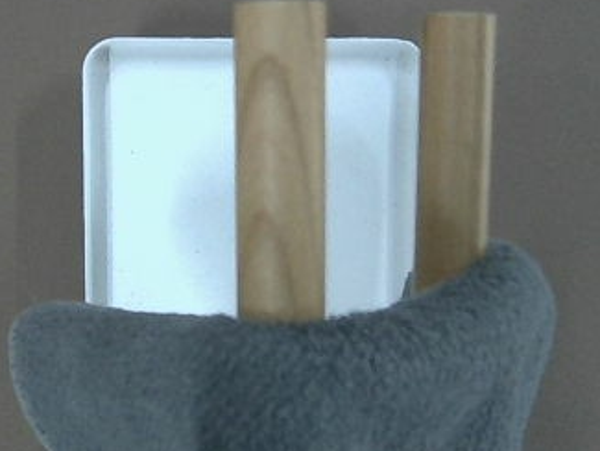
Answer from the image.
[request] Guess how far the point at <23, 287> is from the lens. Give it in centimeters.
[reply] 27.4 centimeters.
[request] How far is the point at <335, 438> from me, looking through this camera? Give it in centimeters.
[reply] 13.5 centimeters.
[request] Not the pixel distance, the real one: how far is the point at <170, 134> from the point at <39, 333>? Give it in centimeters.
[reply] 12.0 centimeters.
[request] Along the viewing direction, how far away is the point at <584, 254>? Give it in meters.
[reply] 0.320 meters.
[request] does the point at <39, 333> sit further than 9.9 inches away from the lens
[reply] No.
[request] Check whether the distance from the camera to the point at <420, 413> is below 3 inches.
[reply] No.
